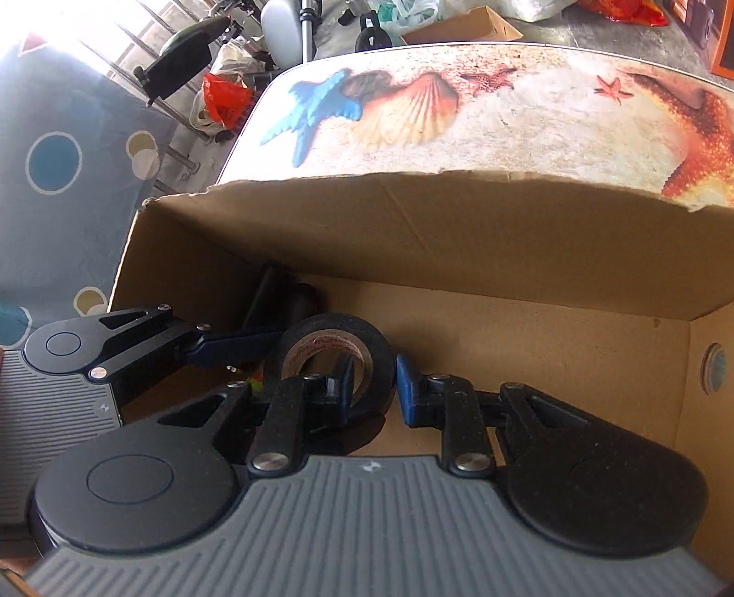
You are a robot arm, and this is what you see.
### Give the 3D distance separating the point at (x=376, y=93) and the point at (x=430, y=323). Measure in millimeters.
about 208 millimeters

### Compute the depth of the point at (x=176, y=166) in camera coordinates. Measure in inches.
about 48.5 inches

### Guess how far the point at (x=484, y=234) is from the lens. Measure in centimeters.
about 11.8 centimeters

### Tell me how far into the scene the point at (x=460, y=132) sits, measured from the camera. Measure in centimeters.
about 22.8 centimeters

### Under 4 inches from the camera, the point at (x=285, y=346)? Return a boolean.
false

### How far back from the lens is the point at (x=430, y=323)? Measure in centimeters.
about 19.5 centimeters

